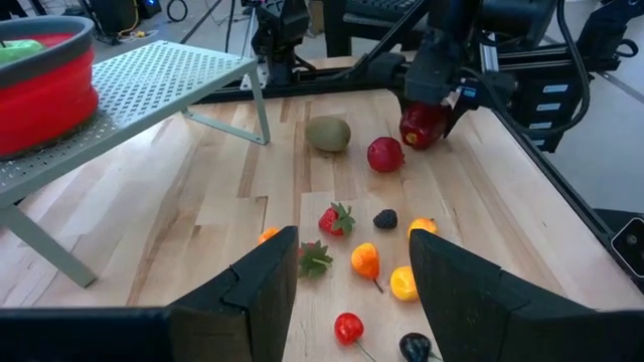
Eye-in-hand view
### Is pixel column 15, row 101 further away from the camera than pixel column 148, row 235?
No

### When you look at this picture and think about how far things are from the camera, which would you say is nearer, pixel column 302, row 187 or pixel column 338, row 326? Tell me briefly.
Closer: pixel column 338, row 326

### From the camera, how far is pixel column 57, row 22? Report lengths in cm. No need to be exact. Tell me briefly.
About 34 centimetres.

